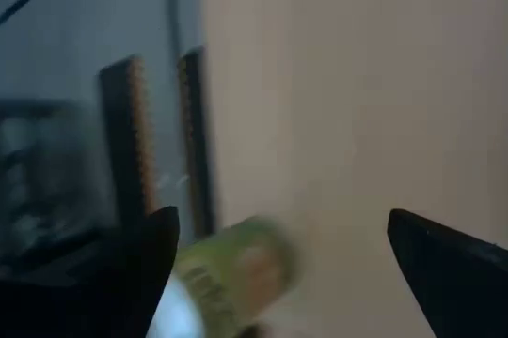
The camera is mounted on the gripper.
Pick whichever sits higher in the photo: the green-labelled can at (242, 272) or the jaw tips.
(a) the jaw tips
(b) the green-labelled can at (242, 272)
a
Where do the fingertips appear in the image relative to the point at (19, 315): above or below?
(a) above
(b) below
a
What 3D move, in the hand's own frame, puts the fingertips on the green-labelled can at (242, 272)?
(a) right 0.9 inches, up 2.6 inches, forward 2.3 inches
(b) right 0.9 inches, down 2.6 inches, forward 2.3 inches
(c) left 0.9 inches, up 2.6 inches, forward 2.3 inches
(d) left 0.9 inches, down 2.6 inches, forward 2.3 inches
d
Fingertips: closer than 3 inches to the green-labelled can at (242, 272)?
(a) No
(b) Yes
a
